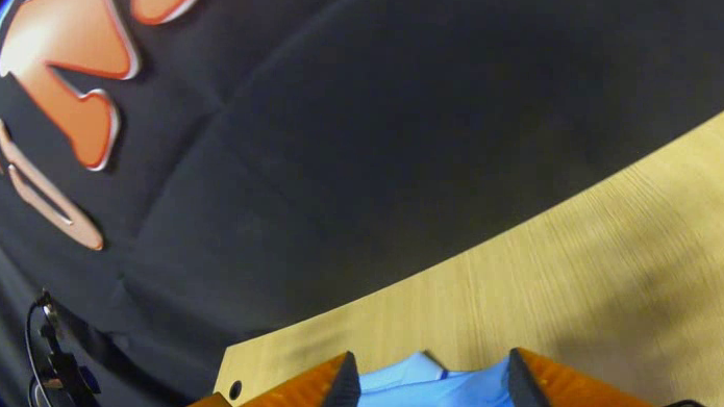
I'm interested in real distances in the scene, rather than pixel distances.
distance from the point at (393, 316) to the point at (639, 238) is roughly 28.0 centimeters
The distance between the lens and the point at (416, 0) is 16.8 centimeters.
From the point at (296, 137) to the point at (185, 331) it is 61.1 centimeters.
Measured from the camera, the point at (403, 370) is 27.9 centimeters away.
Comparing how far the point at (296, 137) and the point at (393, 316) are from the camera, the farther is the point at (393, 316).
